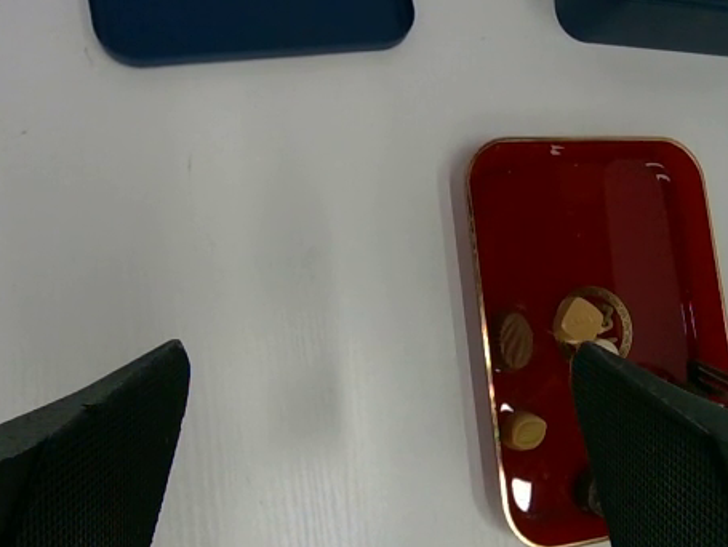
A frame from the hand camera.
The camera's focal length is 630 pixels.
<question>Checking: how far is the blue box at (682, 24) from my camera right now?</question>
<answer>Roughly 39.8cm from the viewpoint.</answer>
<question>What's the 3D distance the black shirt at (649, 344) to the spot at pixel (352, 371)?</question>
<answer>The camera can't see the black shirt from here.</answer>
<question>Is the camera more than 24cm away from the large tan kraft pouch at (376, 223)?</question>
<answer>I don't see a large tan kraft pouch.</answer>
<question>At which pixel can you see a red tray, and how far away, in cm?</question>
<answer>(586, 210), 39.7cm</answer>
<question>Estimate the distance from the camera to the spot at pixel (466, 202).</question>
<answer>About 36.4cm from the camera.</answer>
